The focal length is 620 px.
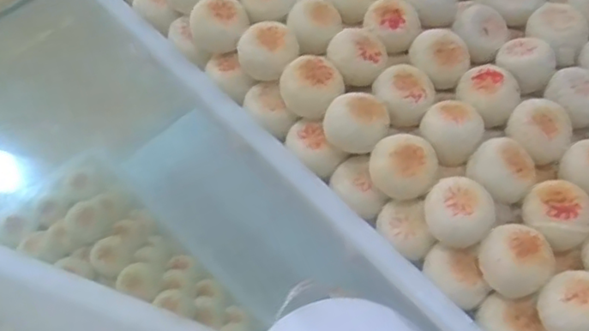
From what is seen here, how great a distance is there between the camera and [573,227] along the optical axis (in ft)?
1.331

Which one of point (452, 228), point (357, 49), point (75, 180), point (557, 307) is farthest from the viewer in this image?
point (75, 180)

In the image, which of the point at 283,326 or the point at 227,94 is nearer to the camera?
the point at 283,326

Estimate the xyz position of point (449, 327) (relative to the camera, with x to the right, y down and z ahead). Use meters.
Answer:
(0.103, 0.106, 0.407)

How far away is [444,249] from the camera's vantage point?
42.6 centimetres

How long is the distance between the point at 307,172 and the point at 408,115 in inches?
3.48

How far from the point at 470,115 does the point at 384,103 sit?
0.063m

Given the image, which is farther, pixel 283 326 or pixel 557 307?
pixel 283 326

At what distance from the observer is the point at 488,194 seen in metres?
0.418

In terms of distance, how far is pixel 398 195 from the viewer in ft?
1.435

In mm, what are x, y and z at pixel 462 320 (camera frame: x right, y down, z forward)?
(110, 100, 403)

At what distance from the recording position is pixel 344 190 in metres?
0.455

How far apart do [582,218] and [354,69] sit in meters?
0.196

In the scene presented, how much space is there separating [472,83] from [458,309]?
0.572ft

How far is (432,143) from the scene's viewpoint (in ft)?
1.452

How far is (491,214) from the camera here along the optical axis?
411 mm

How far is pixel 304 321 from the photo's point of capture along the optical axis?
0.445 metres

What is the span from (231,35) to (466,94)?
0.191 metres

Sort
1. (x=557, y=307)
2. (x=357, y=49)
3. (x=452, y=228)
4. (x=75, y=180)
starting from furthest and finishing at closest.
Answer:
(x=75, y=180)
(x=357, y=49)
(x=452, y=228)
(x=557, y=307)

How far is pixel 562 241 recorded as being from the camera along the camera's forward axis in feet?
1.345

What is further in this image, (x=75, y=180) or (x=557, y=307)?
(x=75, y=180)

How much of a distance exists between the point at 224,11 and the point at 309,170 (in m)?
0.147

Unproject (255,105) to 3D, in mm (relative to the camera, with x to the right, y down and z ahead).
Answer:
(-30, -48, 486)
